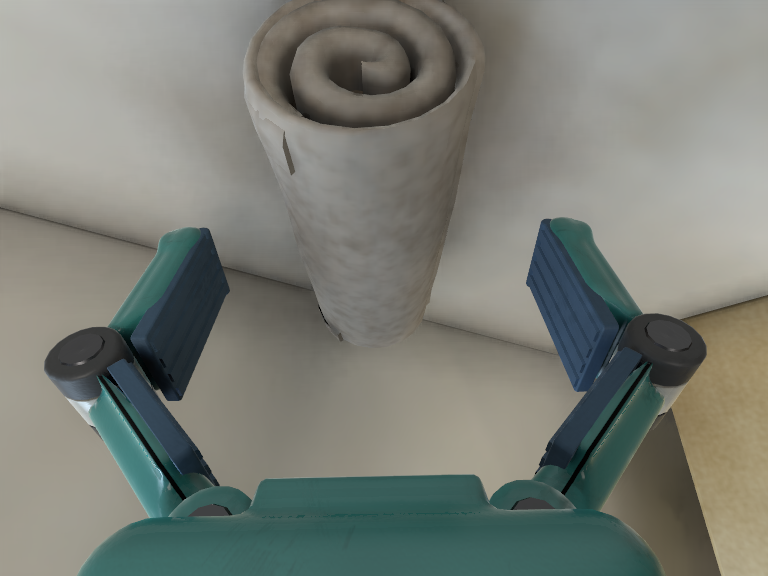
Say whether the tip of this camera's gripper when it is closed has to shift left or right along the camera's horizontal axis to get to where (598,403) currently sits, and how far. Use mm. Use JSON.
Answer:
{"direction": "right", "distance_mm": 42}

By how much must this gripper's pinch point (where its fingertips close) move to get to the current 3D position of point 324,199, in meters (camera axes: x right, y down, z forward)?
(-0.011, -0.009, -0.039)

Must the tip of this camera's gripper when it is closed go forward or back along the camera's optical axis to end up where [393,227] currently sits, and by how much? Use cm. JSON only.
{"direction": "back", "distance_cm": 2.9}

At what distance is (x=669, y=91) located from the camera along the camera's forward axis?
0.127 m

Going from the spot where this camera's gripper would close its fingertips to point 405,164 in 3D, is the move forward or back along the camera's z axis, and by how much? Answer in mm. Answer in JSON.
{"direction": "back", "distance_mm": 48}

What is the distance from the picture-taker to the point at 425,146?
8.5 cm

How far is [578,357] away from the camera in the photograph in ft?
0.346

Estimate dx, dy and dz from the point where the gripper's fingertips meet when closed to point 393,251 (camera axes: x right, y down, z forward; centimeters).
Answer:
(0.5, 0.1, -1.8)

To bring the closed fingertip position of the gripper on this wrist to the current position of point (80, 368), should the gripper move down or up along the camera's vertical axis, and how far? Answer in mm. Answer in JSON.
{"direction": "down", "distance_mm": 27}

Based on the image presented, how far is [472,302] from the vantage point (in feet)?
0.874

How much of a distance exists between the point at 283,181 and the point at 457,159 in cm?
4.3

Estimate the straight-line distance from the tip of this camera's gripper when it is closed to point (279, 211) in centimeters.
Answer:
6.0

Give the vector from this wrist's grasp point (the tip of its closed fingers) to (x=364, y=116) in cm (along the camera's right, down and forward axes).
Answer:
(-0.1, -2.2, -5.2)

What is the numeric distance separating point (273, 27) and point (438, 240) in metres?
0.070

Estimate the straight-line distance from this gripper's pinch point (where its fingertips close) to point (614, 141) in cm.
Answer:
8.8

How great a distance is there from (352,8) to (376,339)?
11.9 cm

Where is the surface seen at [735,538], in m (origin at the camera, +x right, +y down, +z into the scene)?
(0.201, 0.143, 0.250)

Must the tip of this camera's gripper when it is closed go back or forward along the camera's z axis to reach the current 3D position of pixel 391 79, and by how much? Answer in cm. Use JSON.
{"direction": "back", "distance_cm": 4.7}

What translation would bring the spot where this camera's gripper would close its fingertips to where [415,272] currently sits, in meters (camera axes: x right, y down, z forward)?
(0.012, 0.006, 0.002)

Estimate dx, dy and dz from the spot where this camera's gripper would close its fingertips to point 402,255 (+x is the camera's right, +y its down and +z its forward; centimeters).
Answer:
(0.8, 0.1, -1.4)
